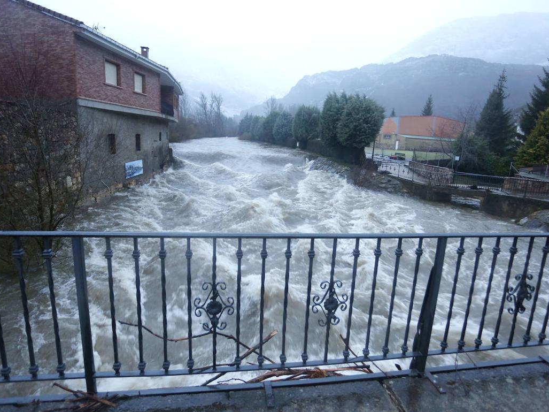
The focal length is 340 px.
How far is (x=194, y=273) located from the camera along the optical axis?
818 centimetres

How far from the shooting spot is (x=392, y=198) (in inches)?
780

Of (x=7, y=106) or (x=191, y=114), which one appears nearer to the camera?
(x=7, y=106)

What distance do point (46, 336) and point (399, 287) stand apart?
712 cm

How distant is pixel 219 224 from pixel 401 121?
45.7 m

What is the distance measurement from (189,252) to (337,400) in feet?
4.16

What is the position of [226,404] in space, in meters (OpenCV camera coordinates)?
(-0.28, 1.15, 2.00)

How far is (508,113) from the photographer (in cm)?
2951

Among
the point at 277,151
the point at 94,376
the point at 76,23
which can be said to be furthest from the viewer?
the point at 277,151

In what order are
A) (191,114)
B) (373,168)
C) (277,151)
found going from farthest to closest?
(191,114)
(277,151)
(373,168)

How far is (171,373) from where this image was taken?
2.13 metres

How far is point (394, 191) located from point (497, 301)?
1403 centimetres

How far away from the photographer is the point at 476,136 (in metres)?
27.0

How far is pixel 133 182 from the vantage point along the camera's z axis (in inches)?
649

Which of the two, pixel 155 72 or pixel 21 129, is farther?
pixel 155 72

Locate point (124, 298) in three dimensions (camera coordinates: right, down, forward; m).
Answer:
(-2.97, 1.85, 6.93)

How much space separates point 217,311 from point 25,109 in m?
8.17

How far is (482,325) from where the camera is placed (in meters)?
2.58

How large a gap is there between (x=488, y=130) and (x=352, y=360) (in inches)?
1349

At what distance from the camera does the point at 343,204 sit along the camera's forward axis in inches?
673

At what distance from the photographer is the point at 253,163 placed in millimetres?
30155

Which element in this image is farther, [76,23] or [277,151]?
[277,151]

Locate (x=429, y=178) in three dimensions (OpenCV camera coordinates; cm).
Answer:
(921, -163, 2004)
